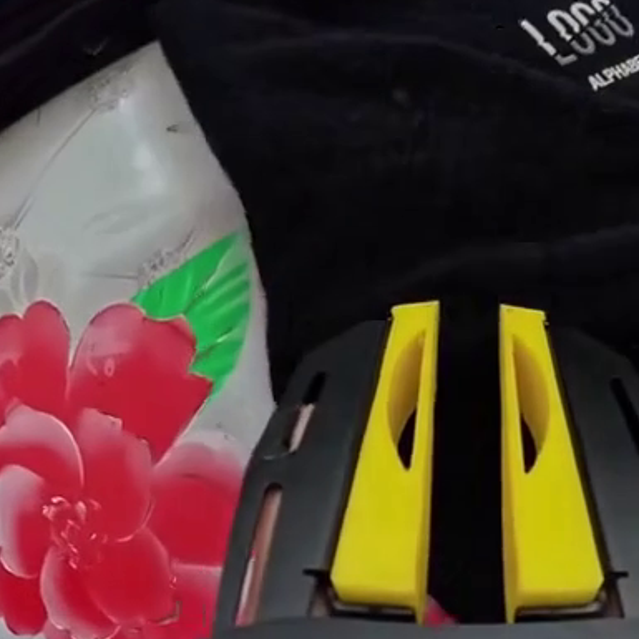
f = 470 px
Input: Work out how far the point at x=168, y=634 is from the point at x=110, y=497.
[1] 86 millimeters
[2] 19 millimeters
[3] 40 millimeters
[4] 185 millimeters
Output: [1] 86 millimeters
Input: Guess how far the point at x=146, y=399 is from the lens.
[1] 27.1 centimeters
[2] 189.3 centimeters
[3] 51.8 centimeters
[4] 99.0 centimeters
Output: [1] 27.1 centimeters
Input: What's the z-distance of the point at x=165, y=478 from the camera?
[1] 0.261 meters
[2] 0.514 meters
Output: [1] 0.261 meters
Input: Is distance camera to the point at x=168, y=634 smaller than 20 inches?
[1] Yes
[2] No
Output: [1] Yes
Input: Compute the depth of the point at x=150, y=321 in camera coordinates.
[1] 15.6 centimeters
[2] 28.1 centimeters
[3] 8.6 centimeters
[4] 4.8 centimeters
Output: [2] 28.1 centimeters
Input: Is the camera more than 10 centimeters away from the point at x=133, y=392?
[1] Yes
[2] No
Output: [1] Yes
